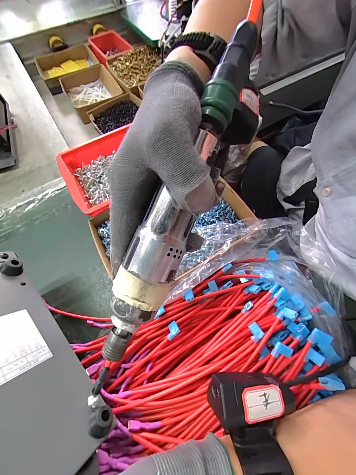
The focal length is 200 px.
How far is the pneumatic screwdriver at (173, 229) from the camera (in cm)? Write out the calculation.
Opposite edges: (253, 54), (92, 390)
Real size across the line of sight ≈ 28.3 cm
Size in the image = √((253 - 92)² + (390 - 54)²) = 373 px
Distance = focal length × real size / size in the image = 200 × 28.3 / 373 = 15.2 cm
